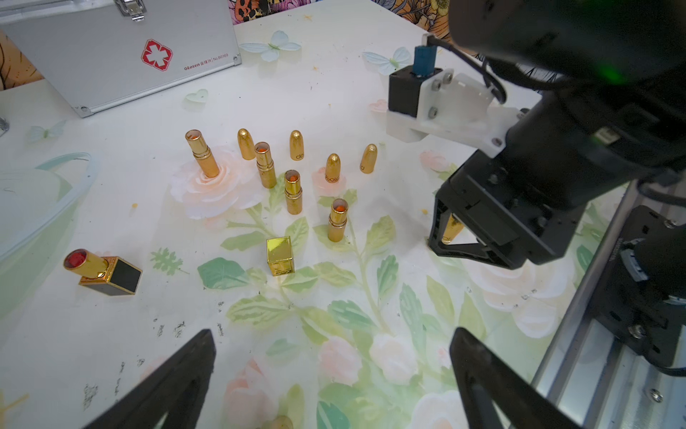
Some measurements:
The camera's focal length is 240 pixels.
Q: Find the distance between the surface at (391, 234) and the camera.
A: Roughly 11.5 inches.
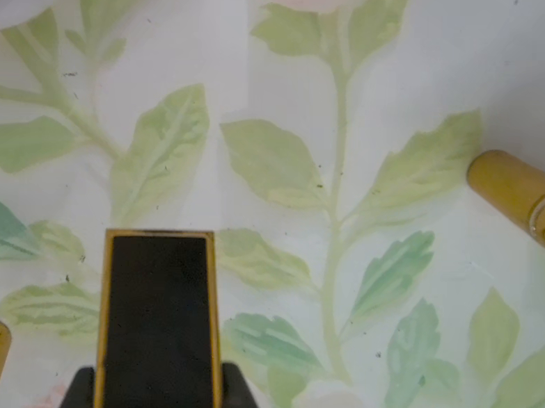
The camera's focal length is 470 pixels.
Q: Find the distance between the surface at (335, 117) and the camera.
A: Roughly 7.2 inches.
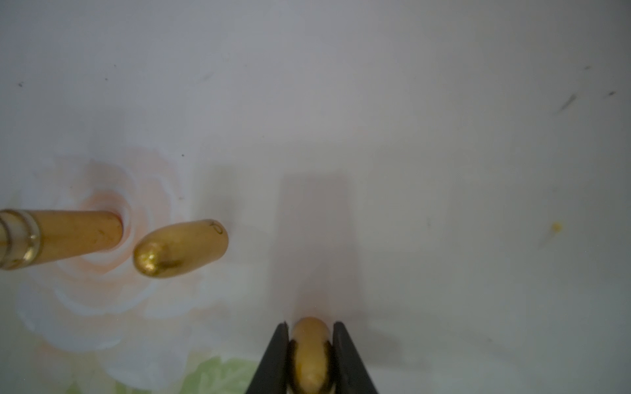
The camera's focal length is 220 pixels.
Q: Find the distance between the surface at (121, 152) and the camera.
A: Roughly 4.3 inches.
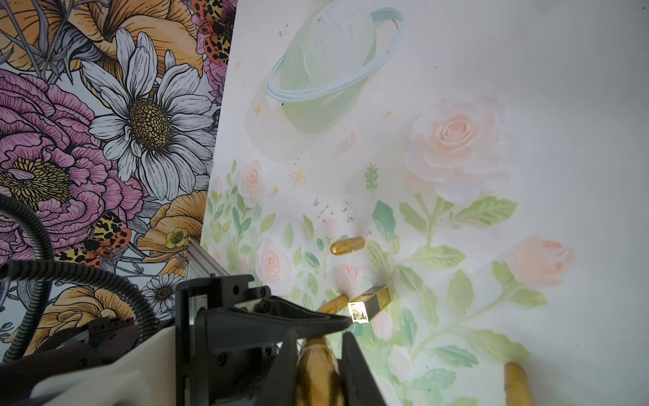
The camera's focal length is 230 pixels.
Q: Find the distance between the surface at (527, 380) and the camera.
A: Roughly 8.8 inches.
